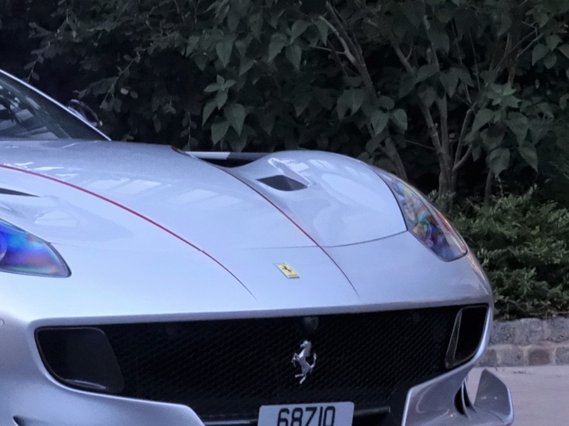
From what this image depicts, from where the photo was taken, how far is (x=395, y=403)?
5.06 m

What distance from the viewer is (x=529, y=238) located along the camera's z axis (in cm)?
936

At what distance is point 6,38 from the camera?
11.4m

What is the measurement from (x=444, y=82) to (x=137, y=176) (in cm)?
483

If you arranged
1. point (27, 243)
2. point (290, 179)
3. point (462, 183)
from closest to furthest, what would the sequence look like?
point (27, 243), point (290, 179), point (462, 183)

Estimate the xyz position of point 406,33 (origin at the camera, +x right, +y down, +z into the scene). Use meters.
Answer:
(0.62, -0.91, 9.84)

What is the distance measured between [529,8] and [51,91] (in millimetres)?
3082

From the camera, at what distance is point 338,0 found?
32.7 ft

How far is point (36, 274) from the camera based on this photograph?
462cm

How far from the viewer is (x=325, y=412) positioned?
488 cm

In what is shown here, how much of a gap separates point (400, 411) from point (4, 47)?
6.91 m

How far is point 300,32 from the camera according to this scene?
9532mm

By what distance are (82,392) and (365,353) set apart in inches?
31.5

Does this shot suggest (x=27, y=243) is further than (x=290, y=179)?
No

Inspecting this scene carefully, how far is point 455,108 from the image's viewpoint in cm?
1059

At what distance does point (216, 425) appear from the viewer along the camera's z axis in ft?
15.5

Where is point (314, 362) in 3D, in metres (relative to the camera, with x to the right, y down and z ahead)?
(0.07, 0.37, 4.86)

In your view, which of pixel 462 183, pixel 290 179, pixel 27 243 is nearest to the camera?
pixel 27 243

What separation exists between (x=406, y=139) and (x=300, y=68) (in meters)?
0.88

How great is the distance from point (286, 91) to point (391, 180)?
442 centimetres

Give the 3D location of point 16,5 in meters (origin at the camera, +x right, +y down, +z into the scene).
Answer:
(-1.61, -1.25, 11.43)

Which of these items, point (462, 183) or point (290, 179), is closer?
point (290, 179)
